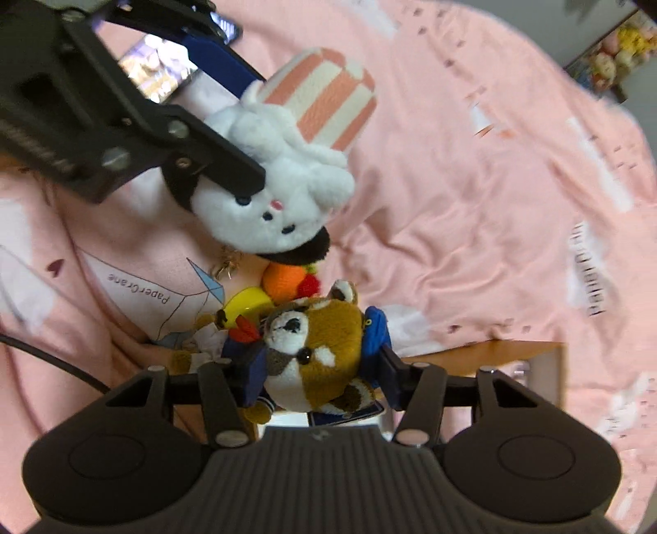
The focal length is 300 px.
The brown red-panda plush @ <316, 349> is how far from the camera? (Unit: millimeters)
120mm
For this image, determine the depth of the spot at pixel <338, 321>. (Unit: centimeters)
12.8cm
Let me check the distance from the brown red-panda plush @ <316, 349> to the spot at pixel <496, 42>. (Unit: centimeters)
56.7cm
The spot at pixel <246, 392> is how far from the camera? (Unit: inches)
3.5in
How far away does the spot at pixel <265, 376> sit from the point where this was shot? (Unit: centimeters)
11.6cm
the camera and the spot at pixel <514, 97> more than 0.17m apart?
yes
